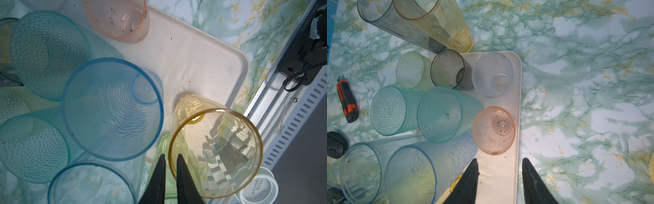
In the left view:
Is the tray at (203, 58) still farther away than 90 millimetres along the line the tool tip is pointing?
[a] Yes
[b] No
a

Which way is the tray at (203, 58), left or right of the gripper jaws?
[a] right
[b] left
a

